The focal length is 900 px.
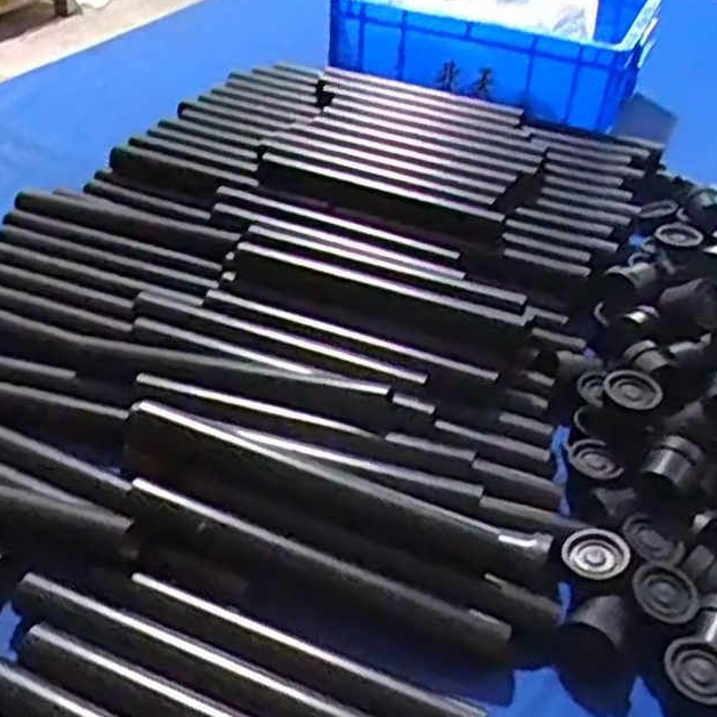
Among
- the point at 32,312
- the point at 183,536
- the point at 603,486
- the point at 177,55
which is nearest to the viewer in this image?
the point at 183,536

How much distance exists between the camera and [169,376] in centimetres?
57.3

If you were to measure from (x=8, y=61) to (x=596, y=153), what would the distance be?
2224 mm

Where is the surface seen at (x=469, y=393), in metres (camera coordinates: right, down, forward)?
(0.074, 0.023, 0.600)

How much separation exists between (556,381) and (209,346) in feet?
0.780

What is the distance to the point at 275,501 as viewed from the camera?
51.3 cm

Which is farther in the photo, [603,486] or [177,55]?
[177,55]

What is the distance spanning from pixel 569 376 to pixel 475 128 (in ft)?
1.064

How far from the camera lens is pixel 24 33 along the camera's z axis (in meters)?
2.582

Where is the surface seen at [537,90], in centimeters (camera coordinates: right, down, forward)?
(17.3, -25.9, 86.7)

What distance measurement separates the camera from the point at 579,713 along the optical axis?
0.466 m

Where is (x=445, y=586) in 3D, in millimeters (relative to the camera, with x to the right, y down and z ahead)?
(47, 123, 490)

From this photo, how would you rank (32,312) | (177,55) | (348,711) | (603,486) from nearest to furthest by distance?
1. (348,711)
2. (603,486)
3. (32,312)
4. (177,55)

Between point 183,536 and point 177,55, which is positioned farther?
point 177,55

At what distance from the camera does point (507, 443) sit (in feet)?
1.906

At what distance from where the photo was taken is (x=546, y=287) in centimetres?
69.3

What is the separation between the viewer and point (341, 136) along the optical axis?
82.2 cm

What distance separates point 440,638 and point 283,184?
0.414 meters

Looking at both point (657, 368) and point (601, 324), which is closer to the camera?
point (657, 368)

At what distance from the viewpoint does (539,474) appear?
1.859ft

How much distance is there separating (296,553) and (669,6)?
43.13 inches

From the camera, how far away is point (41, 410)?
0.581 m

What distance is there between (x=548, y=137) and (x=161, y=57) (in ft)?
1.454
